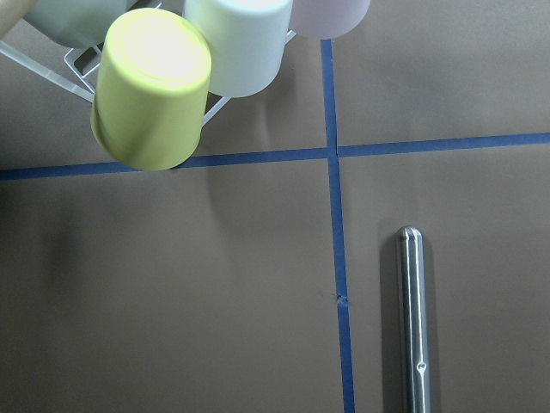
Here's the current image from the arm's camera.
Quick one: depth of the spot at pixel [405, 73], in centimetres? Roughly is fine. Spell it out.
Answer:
thirty-six centimetres
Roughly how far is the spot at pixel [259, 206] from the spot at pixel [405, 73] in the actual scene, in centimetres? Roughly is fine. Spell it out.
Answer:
eighteen centimetres
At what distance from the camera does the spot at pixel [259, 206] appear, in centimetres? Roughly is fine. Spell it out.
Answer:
thirty-six centimetres
